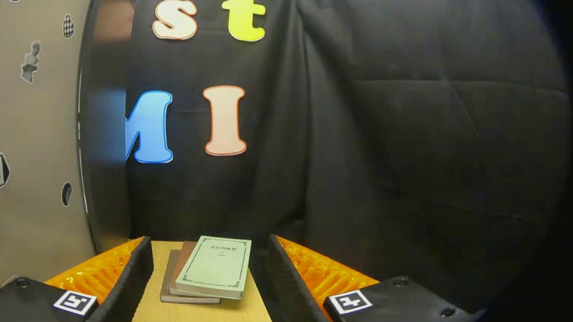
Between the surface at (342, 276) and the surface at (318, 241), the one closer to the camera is the surface at (342, 276).
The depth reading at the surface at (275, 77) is 94.7 cm.
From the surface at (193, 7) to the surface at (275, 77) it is 50.1 cm.
